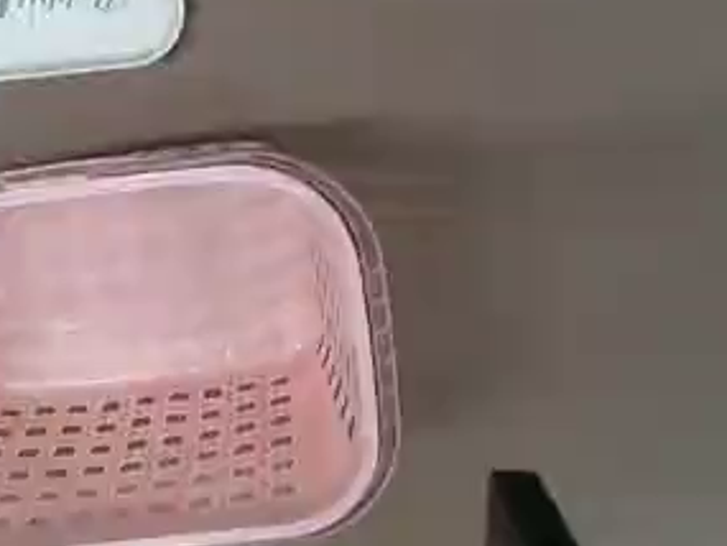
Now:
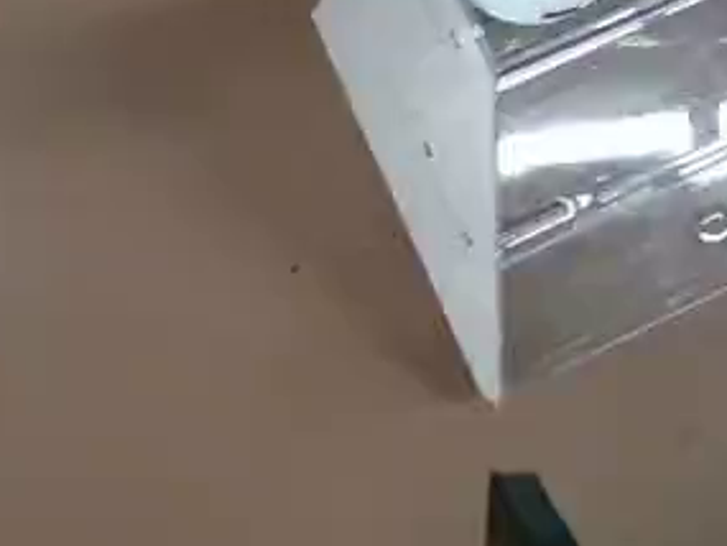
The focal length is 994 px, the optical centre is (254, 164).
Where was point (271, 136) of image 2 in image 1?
out of view
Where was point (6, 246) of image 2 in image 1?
out of view
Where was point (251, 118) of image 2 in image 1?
out of view
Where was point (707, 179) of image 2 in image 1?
out of view
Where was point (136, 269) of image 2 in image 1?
out of view
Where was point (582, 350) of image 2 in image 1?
out of view
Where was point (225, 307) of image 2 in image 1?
out of view
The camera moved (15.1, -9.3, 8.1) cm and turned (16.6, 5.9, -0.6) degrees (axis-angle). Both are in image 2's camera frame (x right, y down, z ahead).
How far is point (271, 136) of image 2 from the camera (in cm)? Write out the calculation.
Match in image 1: out of view, so can't triangulate
Depth: about 56.2 cm
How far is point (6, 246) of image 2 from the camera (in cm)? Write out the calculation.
Match in image 1: out of view, so can't triangulate
Depth: about 54.4 cm
